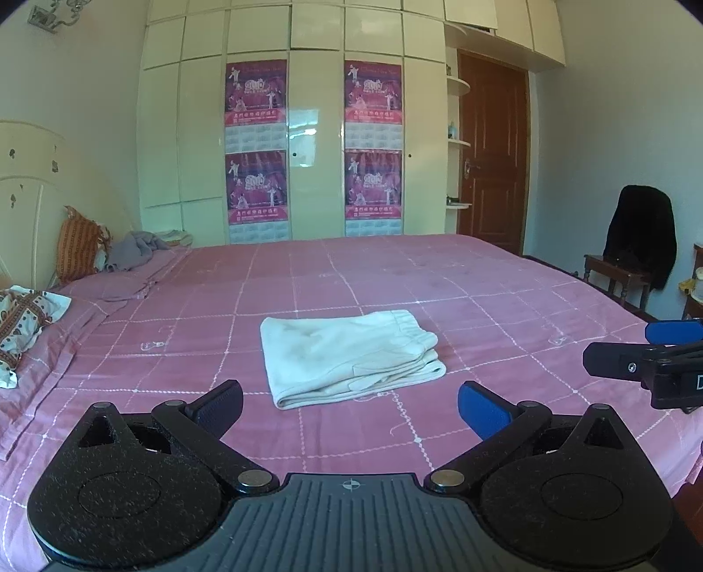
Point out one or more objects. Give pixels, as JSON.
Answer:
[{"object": "black jacket", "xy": [637, 247]}, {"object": "pink checked bedspread", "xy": [396, 282]}]

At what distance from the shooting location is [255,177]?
190.7cm

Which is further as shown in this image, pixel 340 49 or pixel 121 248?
pixel 340 49

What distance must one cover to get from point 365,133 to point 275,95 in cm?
64.0

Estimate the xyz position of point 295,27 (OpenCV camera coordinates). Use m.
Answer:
(-0.358, -1.750, 1.504)

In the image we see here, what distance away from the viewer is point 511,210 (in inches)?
114.31

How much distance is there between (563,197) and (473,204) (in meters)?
0.89

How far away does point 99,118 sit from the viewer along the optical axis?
1067 millimetres

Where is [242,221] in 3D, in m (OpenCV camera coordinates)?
(-0.707, -0.545, 2.004)

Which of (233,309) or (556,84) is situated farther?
(556,84)

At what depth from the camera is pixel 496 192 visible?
2789 millimetres

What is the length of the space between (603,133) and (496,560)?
3130 millimetres

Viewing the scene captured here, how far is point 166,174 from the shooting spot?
174.3 centimetres

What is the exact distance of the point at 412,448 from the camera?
392 mm

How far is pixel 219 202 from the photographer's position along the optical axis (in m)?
1.91

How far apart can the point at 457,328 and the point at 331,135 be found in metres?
1.69

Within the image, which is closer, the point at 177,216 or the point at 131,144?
the point at 131,144

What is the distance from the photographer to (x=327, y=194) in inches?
81.23
